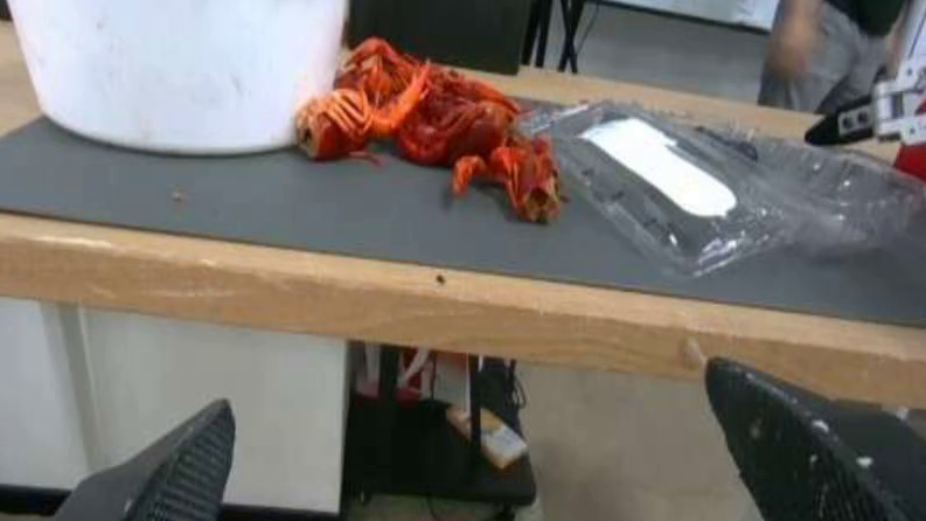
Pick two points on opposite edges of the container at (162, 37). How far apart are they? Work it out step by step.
Physical size ~ 18.7 cm
Edge pixels: (19, 37), (341, 37)
Size in the image = 341 - 19 = 322 px
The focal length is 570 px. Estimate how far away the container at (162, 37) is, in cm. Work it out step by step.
Distance from the camera = focal length * physical size / size in the image = 570 * 18.7 / 322 = 33.1 cm
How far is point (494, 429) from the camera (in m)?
1.358
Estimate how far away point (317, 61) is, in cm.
35.6
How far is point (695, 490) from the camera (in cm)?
145.8
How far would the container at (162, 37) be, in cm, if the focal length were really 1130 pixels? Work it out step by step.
Distance from the camera = focal length * physical size / size in the image = 1130 * 18.7 / 322 = 65.6 cm
